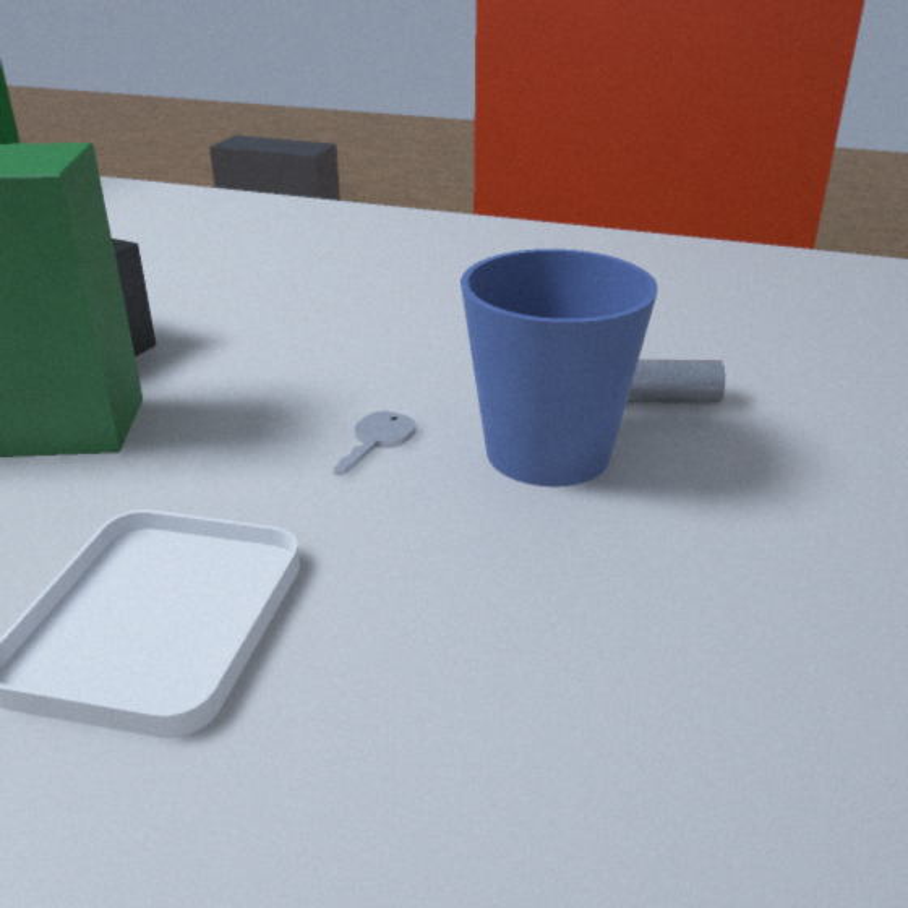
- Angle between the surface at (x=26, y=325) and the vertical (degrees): 0
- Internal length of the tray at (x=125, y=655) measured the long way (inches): 3.7
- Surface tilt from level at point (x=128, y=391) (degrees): 90
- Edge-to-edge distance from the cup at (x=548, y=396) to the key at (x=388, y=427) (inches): 1.3
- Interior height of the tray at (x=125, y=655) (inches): 0.3
